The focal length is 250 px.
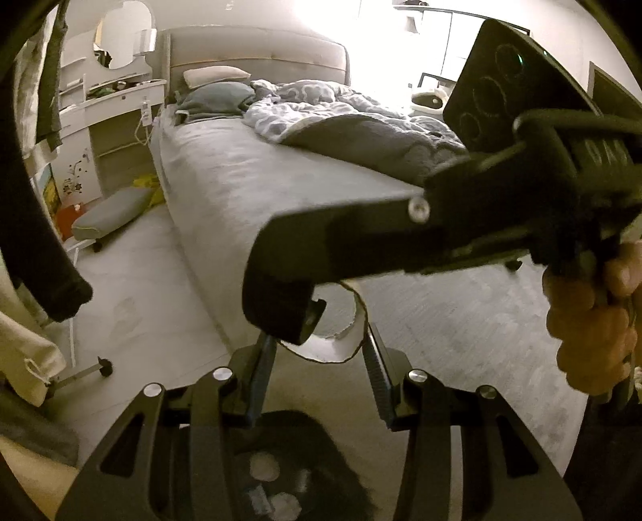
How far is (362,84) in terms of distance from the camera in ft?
6.123

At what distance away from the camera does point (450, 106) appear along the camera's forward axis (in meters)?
0.115

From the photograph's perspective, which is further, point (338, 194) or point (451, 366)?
point (338, 194)

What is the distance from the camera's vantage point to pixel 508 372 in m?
0.156

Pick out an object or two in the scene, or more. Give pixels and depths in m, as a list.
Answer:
- tape roll core [341,345]: 0.112 m
- dark trash bag [297,473]: 0.364 m
- bed [249,176]: 0.393 m

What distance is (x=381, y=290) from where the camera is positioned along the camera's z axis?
223 mm

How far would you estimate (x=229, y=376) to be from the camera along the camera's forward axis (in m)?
0.074

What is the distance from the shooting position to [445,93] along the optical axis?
143.2 centimetres

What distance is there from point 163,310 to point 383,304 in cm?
69.4

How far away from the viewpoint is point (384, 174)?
0.449 m

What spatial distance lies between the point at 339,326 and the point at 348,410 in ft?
0.252

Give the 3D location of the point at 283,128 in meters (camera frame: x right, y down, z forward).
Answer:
(-0.087, -0.333, 0.534)

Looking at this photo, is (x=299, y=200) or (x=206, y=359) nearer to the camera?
(x=299, y=200)

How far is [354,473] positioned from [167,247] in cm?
96.1

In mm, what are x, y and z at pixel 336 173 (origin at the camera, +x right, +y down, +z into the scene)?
(30, -164, 420)

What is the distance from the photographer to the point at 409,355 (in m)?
0.177

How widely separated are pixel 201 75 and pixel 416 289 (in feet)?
4.668

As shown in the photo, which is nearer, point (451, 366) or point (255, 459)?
point (451, 366)
